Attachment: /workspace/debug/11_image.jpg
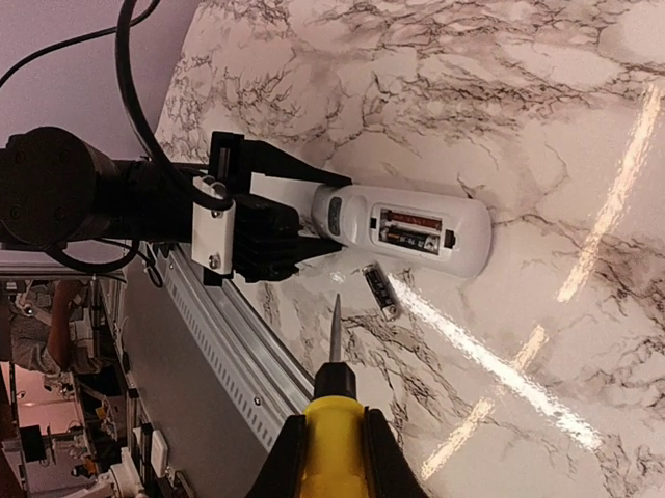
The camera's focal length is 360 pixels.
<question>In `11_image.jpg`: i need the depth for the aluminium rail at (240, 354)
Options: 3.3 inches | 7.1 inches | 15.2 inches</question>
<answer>15.2 inches</answer>
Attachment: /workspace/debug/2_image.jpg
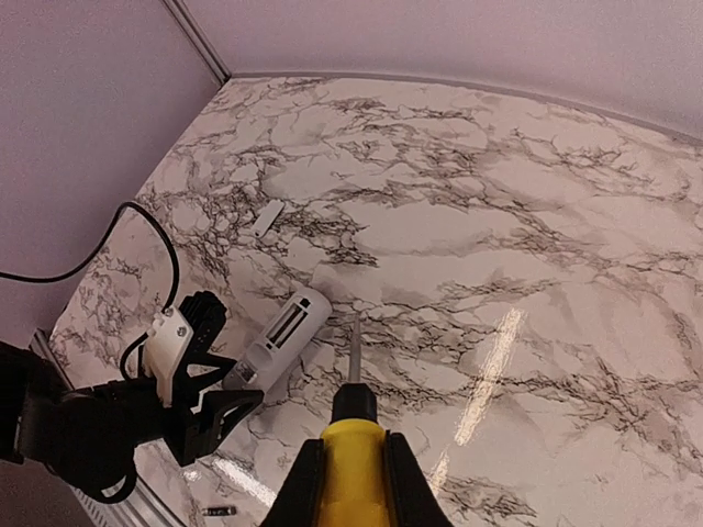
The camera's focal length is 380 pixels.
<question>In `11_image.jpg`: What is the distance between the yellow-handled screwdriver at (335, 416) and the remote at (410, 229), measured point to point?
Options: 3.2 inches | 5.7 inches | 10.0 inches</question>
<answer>5.7 inches</answer>
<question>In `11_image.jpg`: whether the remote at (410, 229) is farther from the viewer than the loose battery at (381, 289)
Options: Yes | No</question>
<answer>No</answer>
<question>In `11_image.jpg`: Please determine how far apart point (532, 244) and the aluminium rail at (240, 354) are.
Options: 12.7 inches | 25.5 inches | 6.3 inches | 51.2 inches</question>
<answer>12.7 inches</answer>
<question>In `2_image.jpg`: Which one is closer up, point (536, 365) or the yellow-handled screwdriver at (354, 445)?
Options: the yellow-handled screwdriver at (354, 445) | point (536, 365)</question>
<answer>the yellow-handled screwdriver at (354, 445)</answer>
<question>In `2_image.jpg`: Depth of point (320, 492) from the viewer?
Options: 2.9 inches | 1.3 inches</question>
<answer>2.9 inches</answer>
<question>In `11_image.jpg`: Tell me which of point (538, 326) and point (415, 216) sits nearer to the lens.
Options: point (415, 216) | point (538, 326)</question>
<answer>point (538, 326)</answer>
